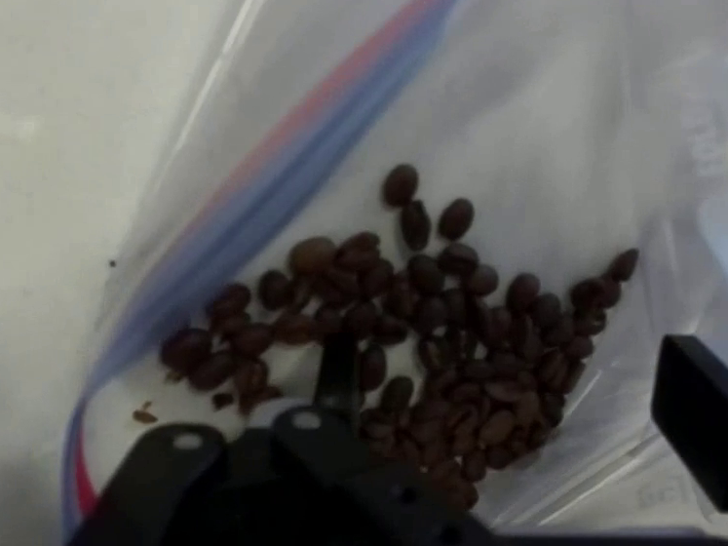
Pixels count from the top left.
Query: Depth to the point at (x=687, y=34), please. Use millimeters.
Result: 177
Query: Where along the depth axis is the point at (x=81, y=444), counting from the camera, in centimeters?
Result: 15.3
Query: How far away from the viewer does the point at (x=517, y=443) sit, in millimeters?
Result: 194
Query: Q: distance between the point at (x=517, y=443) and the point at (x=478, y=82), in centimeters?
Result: 9.7
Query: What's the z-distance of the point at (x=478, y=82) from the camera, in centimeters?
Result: 16.1
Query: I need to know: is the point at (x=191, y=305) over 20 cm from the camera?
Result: no
